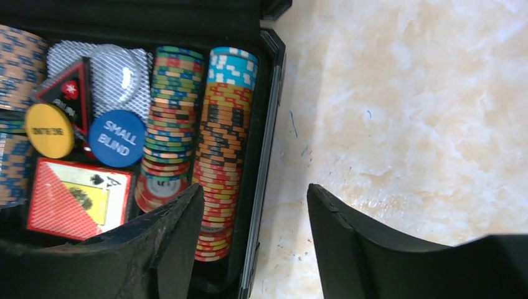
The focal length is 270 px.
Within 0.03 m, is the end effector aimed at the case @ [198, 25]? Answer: no
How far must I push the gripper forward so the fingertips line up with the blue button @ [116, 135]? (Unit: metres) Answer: 0.075 m
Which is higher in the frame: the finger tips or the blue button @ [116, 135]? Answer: the blue button @ [116, 135]
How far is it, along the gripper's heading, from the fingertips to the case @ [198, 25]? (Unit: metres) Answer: 0.117 m
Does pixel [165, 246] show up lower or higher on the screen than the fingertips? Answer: lower
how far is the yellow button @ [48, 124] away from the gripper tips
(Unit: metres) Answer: 0.200 m
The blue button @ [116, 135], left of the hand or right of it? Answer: left
